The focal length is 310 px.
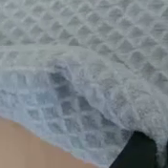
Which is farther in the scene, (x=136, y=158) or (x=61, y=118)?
(x=61, y=118)

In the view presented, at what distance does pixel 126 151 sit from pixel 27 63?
58mm

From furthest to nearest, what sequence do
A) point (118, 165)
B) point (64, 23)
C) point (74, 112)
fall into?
point (64, 23) → point (74, 112) → point (118, 165)

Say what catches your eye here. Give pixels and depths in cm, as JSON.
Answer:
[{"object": "grey towel", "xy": [136, 115], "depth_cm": 9.6}]

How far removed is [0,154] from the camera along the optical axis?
15.3cm

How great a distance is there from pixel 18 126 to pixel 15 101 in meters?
0.019

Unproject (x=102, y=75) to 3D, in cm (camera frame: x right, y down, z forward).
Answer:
(0.7, -0.3, 11.0)

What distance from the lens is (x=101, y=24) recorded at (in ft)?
0.432

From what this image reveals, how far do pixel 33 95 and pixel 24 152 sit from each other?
0.034 meters

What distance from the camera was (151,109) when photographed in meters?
0.094

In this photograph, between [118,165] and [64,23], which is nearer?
[118,165]

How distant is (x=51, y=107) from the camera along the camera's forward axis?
0.412ft

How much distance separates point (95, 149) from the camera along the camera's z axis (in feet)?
0.394

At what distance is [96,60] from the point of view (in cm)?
11.5

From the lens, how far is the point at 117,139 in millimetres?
114

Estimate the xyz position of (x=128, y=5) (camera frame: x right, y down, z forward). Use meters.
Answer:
(0.018, -0.032, 0.128)

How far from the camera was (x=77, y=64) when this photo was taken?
0.116 meters
